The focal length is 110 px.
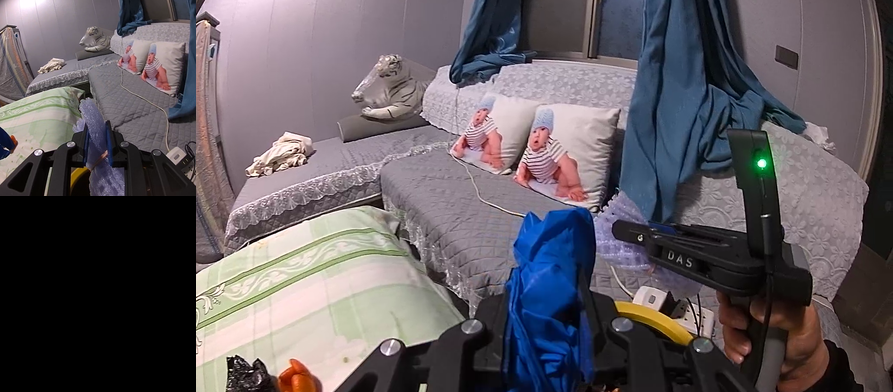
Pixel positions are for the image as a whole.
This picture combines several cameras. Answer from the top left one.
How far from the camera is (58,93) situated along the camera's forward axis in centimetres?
60.7

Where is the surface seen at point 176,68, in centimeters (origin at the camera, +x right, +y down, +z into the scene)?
(51.7, -19.2, 54.4)

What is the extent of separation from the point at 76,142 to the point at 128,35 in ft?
5.461

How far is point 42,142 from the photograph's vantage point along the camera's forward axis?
1.031ft

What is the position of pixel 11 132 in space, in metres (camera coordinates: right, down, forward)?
(-0.417, 0.171, 0.373)

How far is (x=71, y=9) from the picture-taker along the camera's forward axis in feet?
5.194

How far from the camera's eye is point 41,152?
2.51 inches

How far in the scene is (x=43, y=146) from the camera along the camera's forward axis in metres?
0.299

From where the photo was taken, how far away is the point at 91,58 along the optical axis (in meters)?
1.822

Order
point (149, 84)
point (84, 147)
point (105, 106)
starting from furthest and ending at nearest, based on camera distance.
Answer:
point (149, 84) > point (105, 106) > point (84, 147)

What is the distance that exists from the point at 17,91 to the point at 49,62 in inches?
34.24

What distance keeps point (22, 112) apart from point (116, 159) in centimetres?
61.8

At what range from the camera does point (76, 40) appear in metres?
1.957

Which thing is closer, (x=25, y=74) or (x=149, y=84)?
(x=149, y=84)

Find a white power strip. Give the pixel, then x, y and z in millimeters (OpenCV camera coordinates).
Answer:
(176, 155), at (278, 205, 263)

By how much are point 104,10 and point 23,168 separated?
2540mm

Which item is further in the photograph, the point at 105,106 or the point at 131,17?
the point at 131,17

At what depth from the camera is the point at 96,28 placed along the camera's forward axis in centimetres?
167.4
